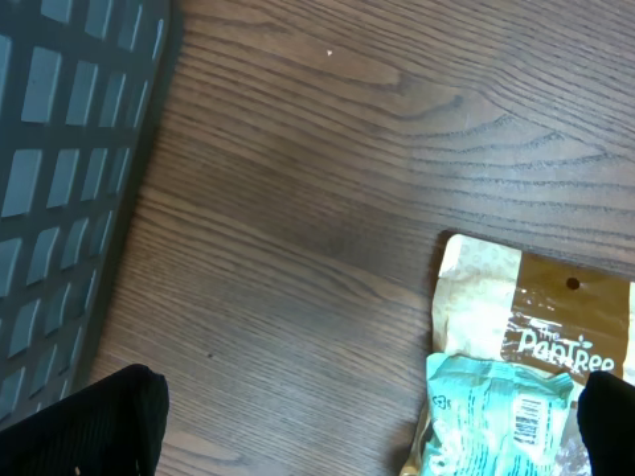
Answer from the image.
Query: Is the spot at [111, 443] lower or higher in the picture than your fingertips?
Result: The spot at [111, 443] is lower in the picture.
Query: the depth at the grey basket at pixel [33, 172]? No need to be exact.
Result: About 6 inches.
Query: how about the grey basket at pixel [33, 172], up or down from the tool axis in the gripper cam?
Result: Should be up.
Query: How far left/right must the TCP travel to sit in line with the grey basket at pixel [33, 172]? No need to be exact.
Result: Close to 5 inches left.
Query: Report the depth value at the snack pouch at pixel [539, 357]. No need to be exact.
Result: It's about 9 inches away.
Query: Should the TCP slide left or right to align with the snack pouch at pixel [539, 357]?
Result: Hmm, right.
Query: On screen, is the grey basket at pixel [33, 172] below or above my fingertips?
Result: The grey basket at pixel [33, 172] appears above the fingertips in the picture.
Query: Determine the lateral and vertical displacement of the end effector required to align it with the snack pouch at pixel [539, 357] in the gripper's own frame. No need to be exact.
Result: You'd move 4 inches right and 4 inches down.
